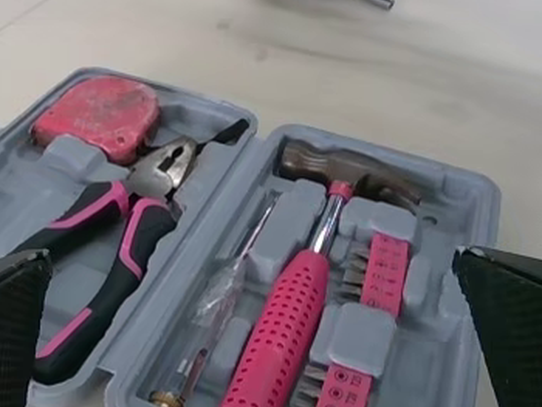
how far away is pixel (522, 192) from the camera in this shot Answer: Roughly 13.5 inches.
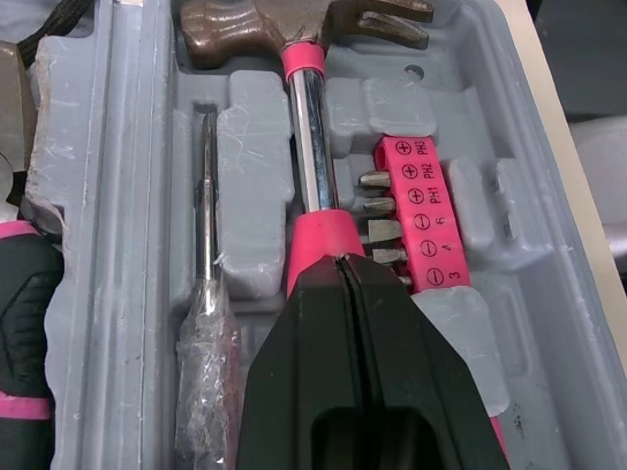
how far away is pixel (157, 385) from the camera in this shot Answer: Roughly 3.9 inches.
